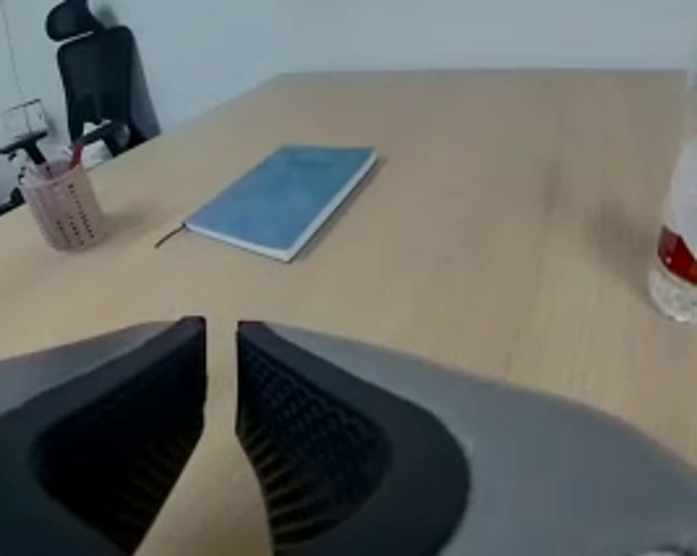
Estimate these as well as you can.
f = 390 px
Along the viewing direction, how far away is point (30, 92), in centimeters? It's about 176.6 centimeters away.
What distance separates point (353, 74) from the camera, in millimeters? The depth is 835 millimeters.
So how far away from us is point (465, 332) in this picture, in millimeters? It's about 291 millimeters away.
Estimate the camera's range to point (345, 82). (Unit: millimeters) I'd estimate 793 millimeters.
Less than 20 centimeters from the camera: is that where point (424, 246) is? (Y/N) N
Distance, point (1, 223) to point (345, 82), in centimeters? Just about 72.7 centimeters.
